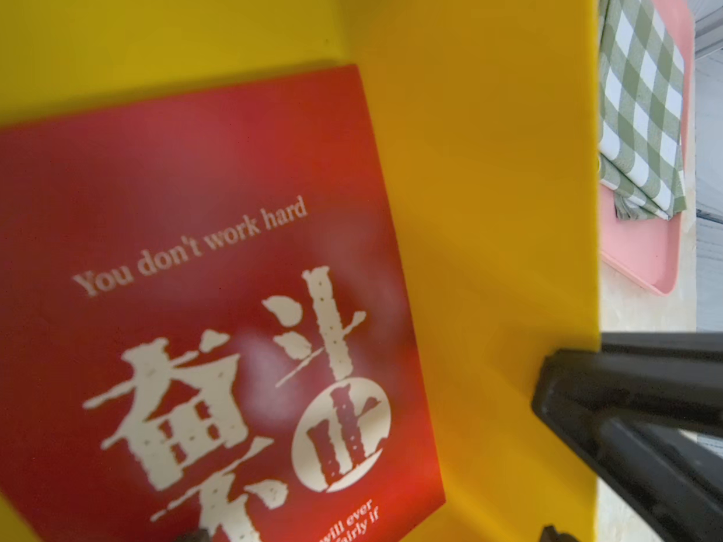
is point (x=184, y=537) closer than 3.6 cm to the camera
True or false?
false
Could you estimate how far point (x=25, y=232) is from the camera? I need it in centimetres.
About 7.0 cm.
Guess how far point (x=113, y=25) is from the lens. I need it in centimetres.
Somewhere near 7.7 cm.
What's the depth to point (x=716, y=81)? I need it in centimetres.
It's 51.4 cm away.
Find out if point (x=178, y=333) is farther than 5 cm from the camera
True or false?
true
